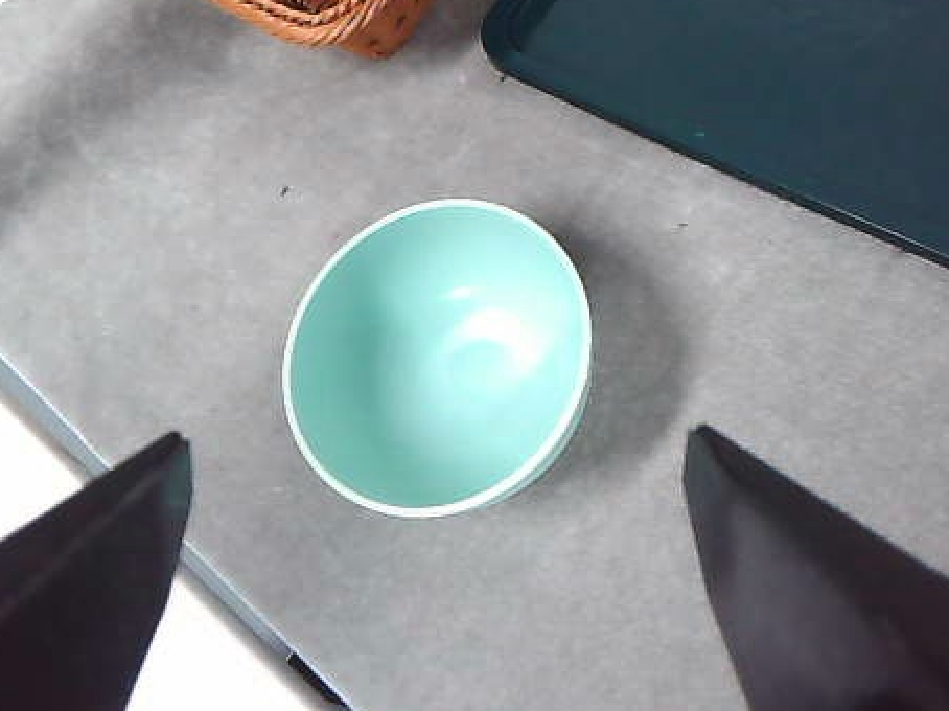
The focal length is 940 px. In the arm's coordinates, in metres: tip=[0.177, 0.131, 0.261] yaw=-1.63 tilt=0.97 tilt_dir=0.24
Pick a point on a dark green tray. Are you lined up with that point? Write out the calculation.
Dark green tray: at (841, 26)
Spot straight below the gripper: (719, 667)
Error right in the picture ≈ 0.086 m
Error up in the picture ≈ 0.240 m
Picture right, in the arm's axes = (cos(yaw), sin(yaw)) = (cos(-1.63), sin(-1.63)) = (-0.059, -0.998)
Picture up, in the arm's axes = (-sin(yaw), cos(yaw)) = (0.998, -0.059)
Move = error right × picture right + error up × picture up = 0.086 × (-0.059, -0.998) + 0.240 × (0.998, -0.059) = (0.234, -0.100) m
Goal = tip + move = (0.177, 0.131) + (0.234, -0.100) = (0.411, 0.031) m
Length of the move = √(0.234² + (-0.100)²) = 0.254 m
Lined up (within 0.02 m)? 0.254 ≥ 0.02, so no
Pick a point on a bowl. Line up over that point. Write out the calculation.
Bowl: at (435, 367)
Spot straight below the gripper: (719, 667)
Error right in the picture ≈ -0.099 m
Error up in the picture ≈ 0.119 m
Picture right, in the arm's axes = (cos(yaw), sin(yaw)) = (cos(-1.63), sin(-1.63)) = (-0.059, -0.998)
Picture up, in the arm's axes = (-sin(yaw), cos(yaw)) = (0.998, -0.059)
Move = error right × picture right + error up × picture up = -0.099 × (-0.059, -0.998) + 0.119 × (0.998, -0.059) = (0.125, 0.092) m
Goal = tip + move = (0.177, 0.131) + (0.125, 0.092) = (0.302, 0.223) m
Length of the move = √(0.125² + 0.092²) = 0.155 m
Lined up before moving (within 0.02 m)? 0.155 ≥ 0.02, so no
